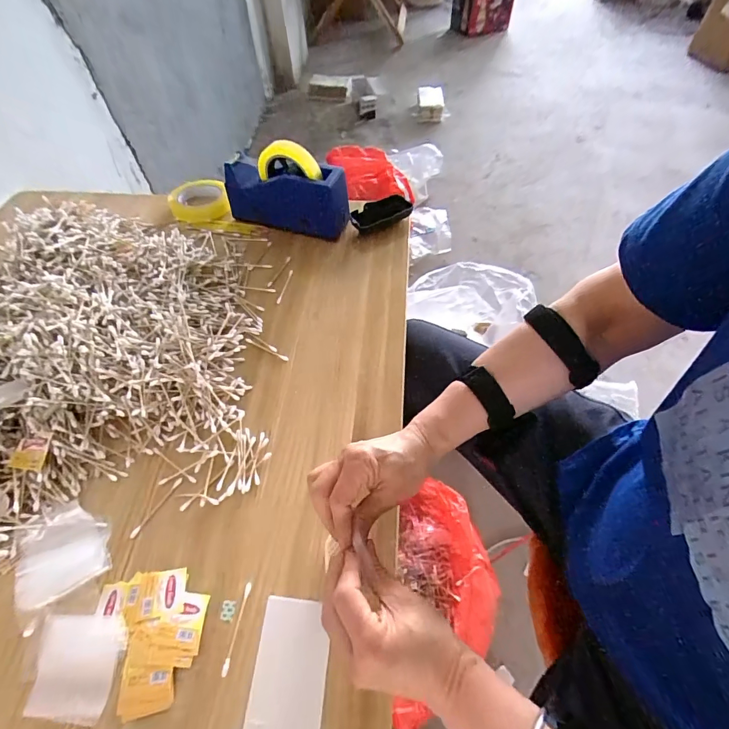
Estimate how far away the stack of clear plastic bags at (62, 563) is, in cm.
42.1
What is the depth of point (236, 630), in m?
0.386
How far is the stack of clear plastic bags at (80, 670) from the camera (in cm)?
36.4
